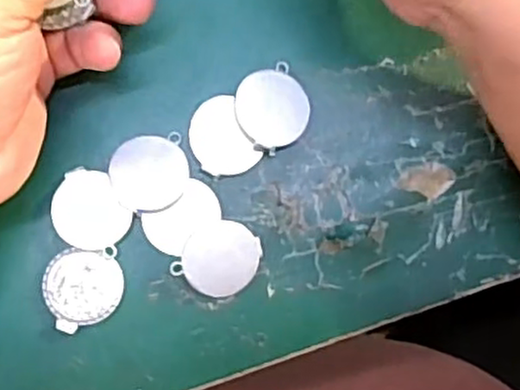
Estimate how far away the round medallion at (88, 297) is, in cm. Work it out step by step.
Edge pixels: (72, 249), (72, 334)
Physical size ≈ 3.2 cm
Size in pixels = 334 − 249 = 85 px
Focal length ≈ 690 px
Distance = focal length × physical size ÷ size in pixels = 690 × 3.2 ÷ 85 = 26.0 cm
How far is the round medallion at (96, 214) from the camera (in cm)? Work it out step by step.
Edge pixels: (91, 170), (91, 251)
Physical size ≈ 3.0 cm
Size in pixels = 251 − 170 = 81 px
Distance = focal length × physical size ÷ size in pixels = 690 × 3.0 ÷ 81 = 25.6 cm
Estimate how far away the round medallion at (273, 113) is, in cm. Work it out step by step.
Edge pixels: (254, 72), (291, 144)
Physical size ≈ 3.1 cm
Size in pixels = √((291 − 254)² + (144 − 72)²) = 81 px
Distance = focal length × physical size ÷ size in pixels = 690 × 3.1 ÷ 81 = 26.4 cm
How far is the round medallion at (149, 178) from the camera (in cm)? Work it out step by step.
Edge pixels: (108, 172), (189, 172)
Physical size ≈ 3.1 cm
Size in pixels = 189 − 108 = 81 px
Distance = focal length × physical size ÷ size in pixels = 690 × 3.1 ÷ 81 = 26.4 cm
